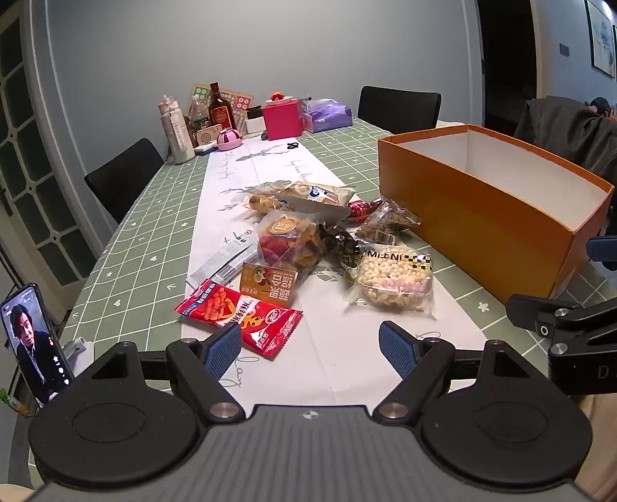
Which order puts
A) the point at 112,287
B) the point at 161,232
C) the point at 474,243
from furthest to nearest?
the point at 161,232 > the point at 112,287 > the point at 474,243

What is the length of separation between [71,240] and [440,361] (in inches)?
73.93

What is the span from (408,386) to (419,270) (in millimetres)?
238

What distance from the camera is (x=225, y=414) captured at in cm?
6.0

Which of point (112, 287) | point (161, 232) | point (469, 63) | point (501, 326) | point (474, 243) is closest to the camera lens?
point (501, 326)

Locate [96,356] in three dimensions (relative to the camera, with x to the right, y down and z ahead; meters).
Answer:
(-0.269, 0.125, 0.275)

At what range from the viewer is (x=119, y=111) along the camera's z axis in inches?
36.46

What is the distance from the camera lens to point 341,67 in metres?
1.059

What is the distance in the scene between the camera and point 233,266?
1.186 feet

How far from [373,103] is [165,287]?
969 millimetres

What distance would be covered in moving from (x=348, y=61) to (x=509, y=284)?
1202 millimetres

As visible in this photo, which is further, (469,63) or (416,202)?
(469,63)

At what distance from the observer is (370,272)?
0.298m

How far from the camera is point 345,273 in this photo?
1.050 ft

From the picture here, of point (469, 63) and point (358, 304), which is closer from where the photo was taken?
point (358, 304)

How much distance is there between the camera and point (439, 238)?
0.332 meters

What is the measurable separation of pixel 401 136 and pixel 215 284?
13.12 inches

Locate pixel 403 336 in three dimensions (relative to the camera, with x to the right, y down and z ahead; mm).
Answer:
(39, 32, 111)

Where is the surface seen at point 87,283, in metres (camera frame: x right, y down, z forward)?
(-0.407, 0.047, 0.412)

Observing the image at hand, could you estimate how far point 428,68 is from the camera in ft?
3.652

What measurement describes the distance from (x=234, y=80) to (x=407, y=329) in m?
1.169

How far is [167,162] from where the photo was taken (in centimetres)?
99.8

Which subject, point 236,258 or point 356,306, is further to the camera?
point 236,258
